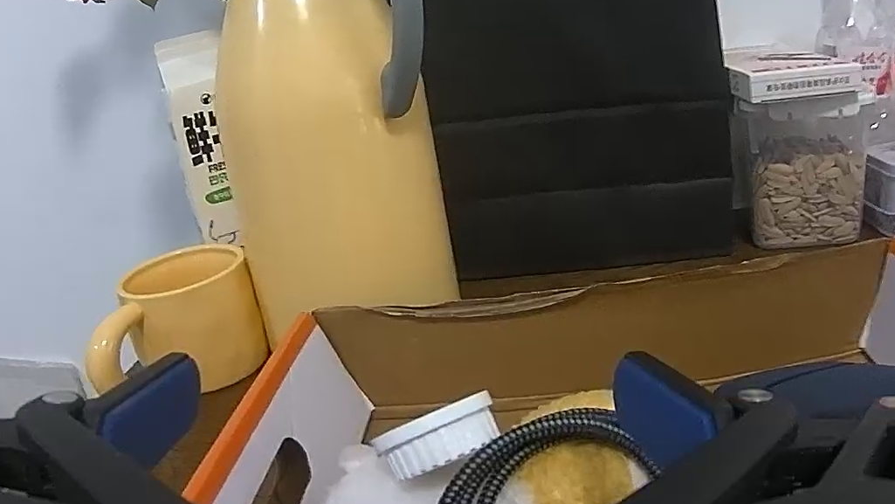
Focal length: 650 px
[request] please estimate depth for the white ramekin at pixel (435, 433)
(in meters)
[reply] approximately 0.187 m
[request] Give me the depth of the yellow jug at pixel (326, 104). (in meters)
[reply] approximately 0.370 m
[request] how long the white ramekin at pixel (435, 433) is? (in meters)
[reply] approximately 0.036 m
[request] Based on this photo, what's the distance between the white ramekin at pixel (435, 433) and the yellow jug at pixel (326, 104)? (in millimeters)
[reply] approximately 229 mm
